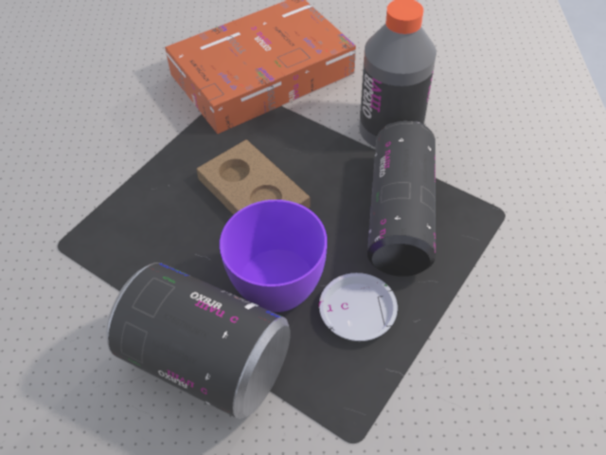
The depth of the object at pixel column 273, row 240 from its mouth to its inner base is 5.2 cm.
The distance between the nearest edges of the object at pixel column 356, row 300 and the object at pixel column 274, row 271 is 0.8 cm.
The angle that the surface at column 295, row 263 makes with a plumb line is 90°.
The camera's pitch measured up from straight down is 37°.
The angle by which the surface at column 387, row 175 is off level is 35°.
